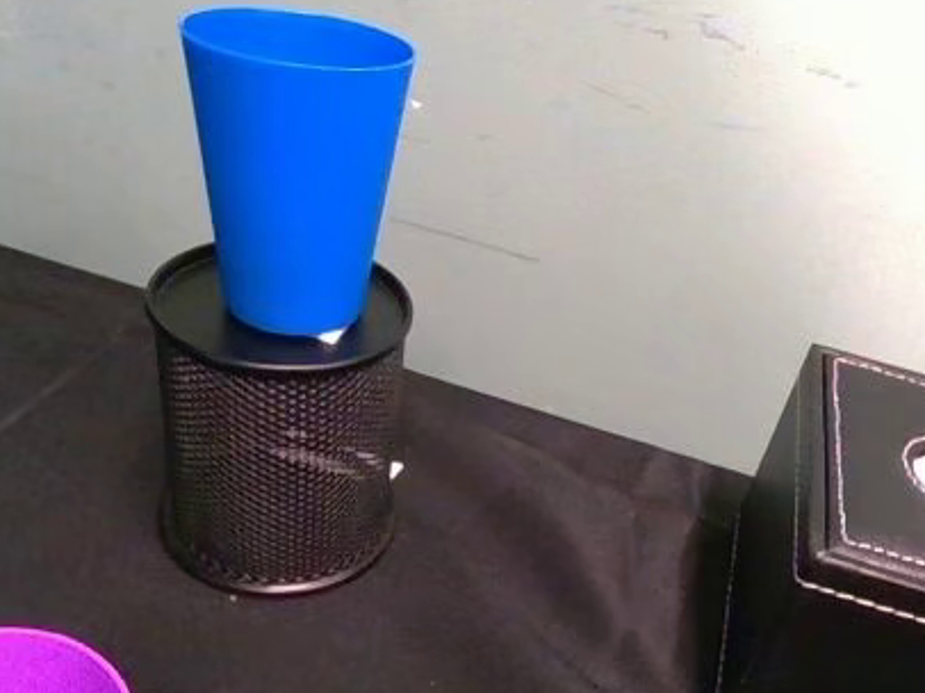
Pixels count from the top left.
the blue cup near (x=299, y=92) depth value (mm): 225
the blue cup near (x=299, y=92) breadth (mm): 51
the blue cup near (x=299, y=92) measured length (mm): 94
